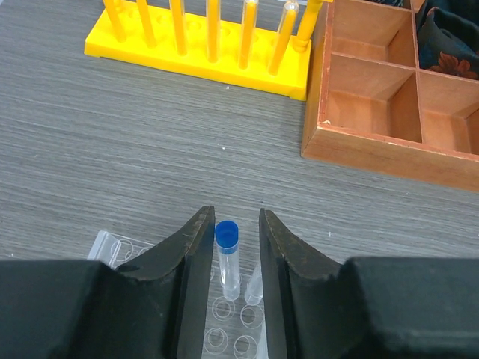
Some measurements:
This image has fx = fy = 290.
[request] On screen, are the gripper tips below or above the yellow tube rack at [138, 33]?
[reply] Below
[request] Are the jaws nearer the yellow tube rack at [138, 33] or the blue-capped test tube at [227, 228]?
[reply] The blue-capped test tube
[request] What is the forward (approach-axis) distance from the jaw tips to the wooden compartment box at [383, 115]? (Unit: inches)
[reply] Around 6.3in
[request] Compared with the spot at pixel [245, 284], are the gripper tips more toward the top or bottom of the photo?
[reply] Top
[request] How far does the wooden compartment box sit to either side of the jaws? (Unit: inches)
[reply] 5.9in to the right
